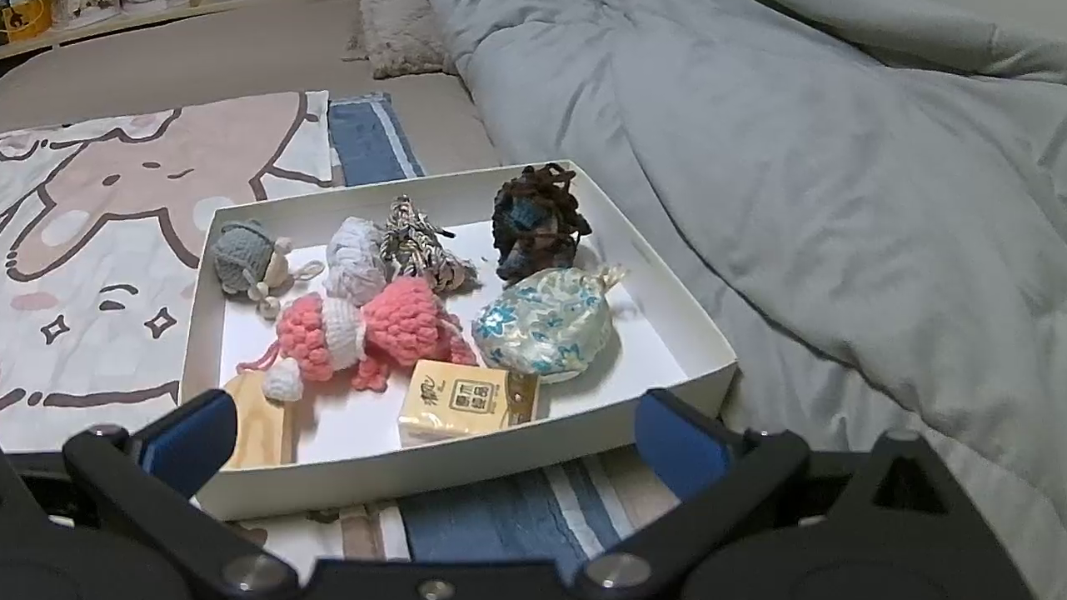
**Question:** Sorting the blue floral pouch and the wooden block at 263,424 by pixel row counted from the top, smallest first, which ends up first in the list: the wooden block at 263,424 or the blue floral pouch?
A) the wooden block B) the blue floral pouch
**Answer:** B

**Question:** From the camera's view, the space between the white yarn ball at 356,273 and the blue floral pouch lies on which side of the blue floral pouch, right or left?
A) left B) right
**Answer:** A

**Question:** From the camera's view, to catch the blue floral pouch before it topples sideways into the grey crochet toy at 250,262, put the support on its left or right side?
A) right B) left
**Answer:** B

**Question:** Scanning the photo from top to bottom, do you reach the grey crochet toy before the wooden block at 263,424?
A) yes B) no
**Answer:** A

